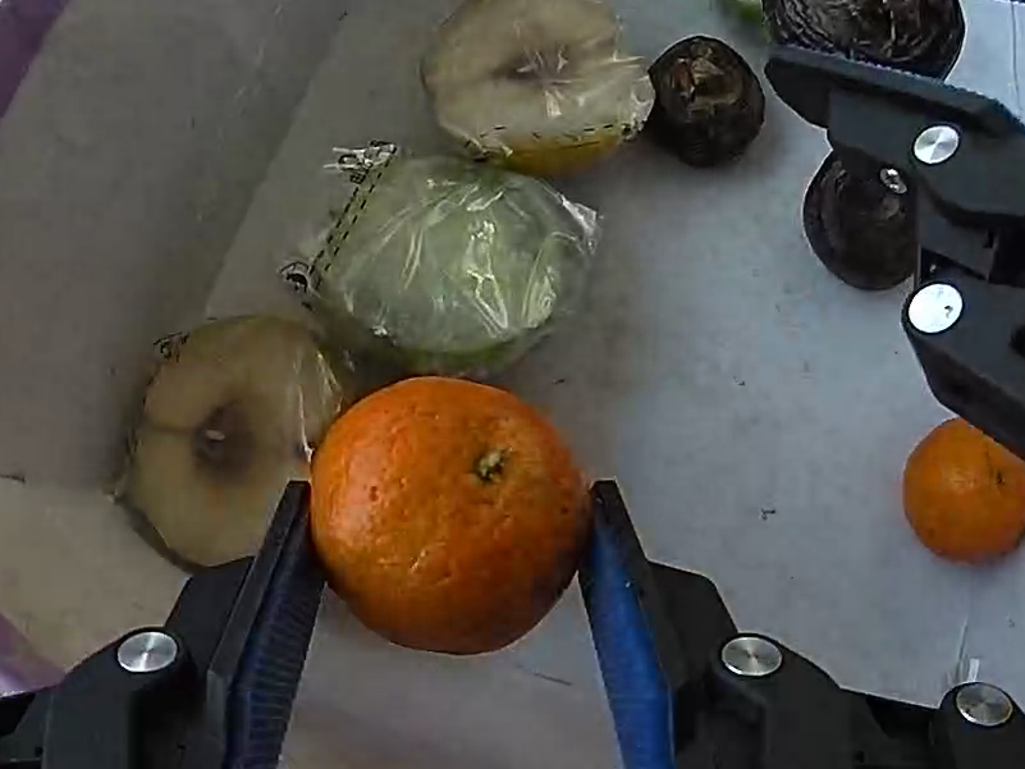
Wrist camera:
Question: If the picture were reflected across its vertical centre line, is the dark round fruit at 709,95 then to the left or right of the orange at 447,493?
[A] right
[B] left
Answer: B

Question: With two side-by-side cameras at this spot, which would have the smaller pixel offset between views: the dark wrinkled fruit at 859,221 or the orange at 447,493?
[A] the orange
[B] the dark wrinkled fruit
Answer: B

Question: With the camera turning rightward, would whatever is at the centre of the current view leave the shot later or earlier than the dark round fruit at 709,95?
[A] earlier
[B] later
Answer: A

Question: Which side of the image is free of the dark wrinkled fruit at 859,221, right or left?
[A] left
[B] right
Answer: A

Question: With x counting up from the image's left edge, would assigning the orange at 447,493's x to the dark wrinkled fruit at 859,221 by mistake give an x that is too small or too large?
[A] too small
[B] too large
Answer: A

